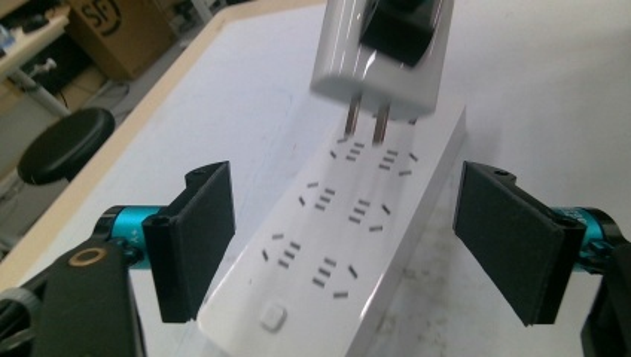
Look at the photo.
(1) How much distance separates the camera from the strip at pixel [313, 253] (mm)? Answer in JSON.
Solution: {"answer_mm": 187}
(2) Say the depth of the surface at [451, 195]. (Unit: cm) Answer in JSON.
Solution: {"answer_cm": 21.4}
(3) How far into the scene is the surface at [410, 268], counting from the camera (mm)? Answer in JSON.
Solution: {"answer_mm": 194}
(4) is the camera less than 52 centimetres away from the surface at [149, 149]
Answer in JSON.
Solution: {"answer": true}
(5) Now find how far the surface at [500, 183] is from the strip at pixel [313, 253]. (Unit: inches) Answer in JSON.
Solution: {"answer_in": 4.7}
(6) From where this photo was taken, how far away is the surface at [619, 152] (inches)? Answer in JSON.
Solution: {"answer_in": 7.8}
